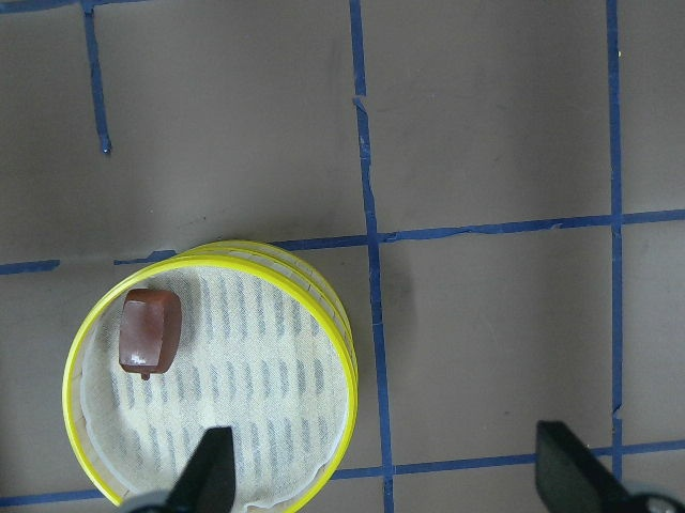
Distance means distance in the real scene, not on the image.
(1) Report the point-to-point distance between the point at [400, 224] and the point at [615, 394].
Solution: 11.0 in
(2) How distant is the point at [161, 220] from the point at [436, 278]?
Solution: 10.6 in
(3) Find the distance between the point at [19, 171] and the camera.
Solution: 18.3 in
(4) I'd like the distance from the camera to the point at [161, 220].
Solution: 18.6 in
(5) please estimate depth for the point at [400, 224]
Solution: 18.7 in
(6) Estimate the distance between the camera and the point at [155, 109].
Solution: 18.1 in
